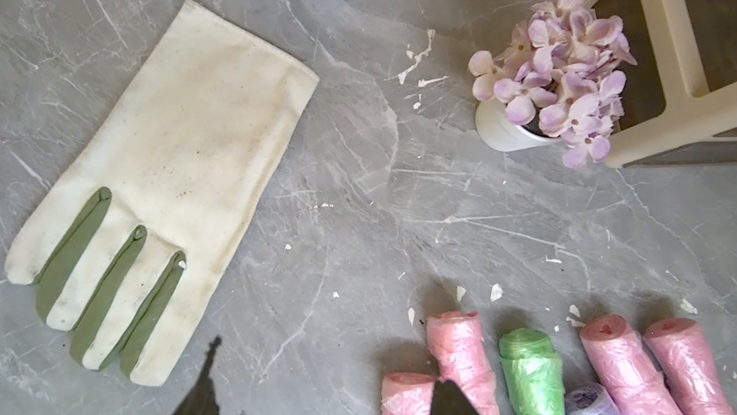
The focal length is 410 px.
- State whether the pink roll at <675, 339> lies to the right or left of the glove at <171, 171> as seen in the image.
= right
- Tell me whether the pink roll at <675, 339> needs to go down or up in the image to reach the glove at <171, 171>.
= up
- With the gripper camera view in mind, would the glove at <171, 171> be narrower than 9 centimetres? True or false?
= False.
